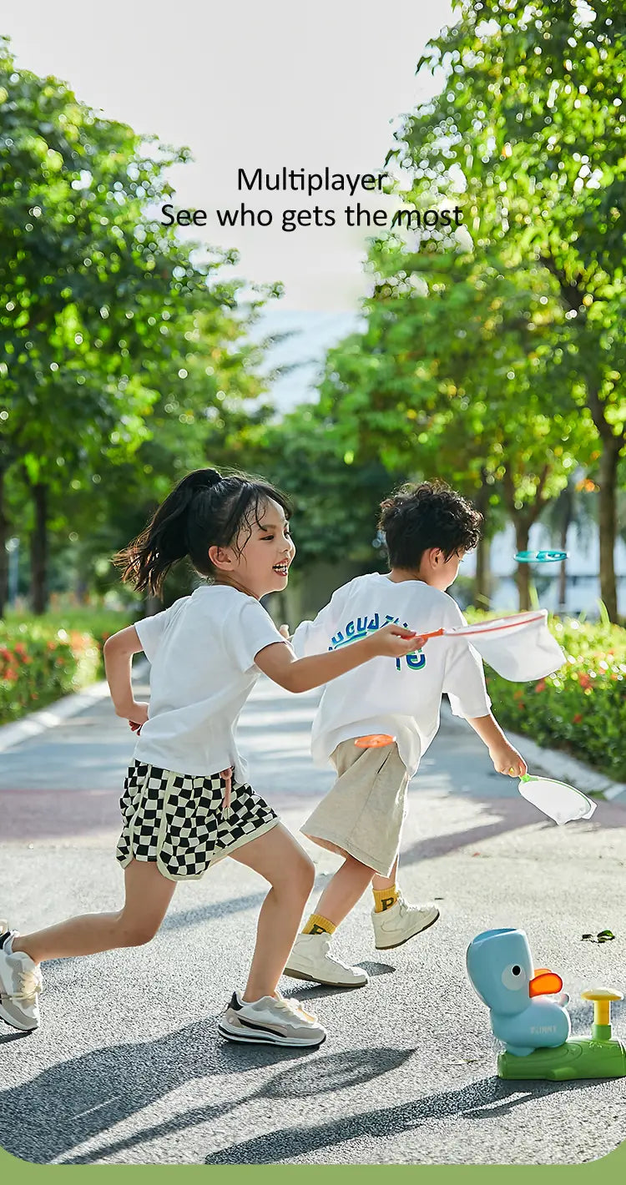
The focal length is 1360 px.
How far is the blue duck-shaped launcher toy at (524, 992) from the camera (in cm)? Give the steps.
Opposite edges: (494, 929), (546, 1049)
True span ~ 32.3 cm
Span in pixels = sqrt((546 - 494)**2 + (1049 - 929)**2) = 131 px
Depth = focal length * true span / span in pixels = 1360 * 32.3 / 131 = 335.3 cm
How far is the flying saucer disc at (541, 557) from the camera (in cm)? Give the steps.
Opposite edges: (514, 557), (568, 556)
True span ~ 13.8 cm
Span in pixels = sqrt((568 - 514)**2 + (557 - 556)**2) = 54 px
Depth = focal length * true span / span in pixels = 1360 * 13.8 / 54 = 347.6 cm
